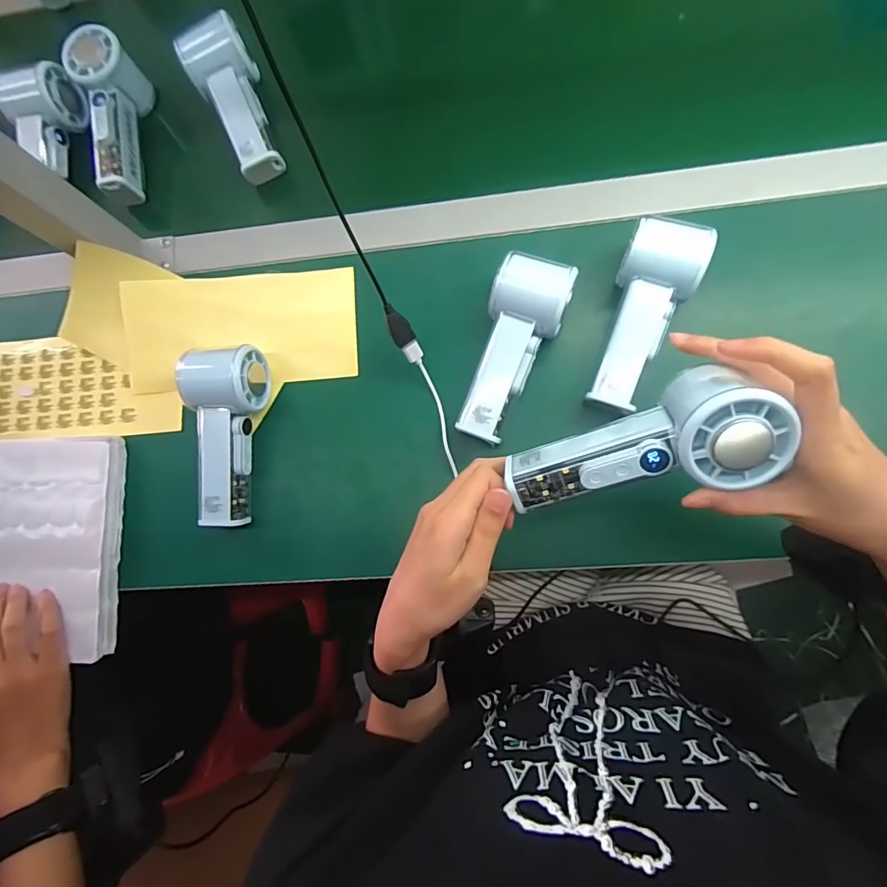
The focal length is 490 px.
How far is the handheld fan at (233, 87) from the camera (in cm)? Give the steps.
Edge pixels: (197, 24), (279, 177)
True size ≈ 16.5 cm
Apparent size = √((279 - 197)² + (177 - 24)²) = 174 px
Distance from the camera = focal length · true size / apparent size = 490 · 16.5 / 174 = 46.5 cm
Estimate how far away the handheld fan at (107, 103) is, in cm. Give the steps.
Edge pixels: (90, 23), (142, 204)
True size ≈ 18.5 cm
Apparent size = √((142 - 90)² + (204 - 23)²) = 188 px
Distance from the camera = focal length · true size / apparent size = 490 · 18.5 / 188 = 48.2 cm
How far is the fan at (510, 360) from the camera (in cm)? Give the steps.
Edge pixels: (543, 259), (483, 441)
True size ≈ 15.5 cm
Apparent size = √((543 - 483)² + (441 - 259)²) = 192 px
Distance from the camera = focal length · true size / apparent size = 490 · 15.5 / 192 = 39.6 cm
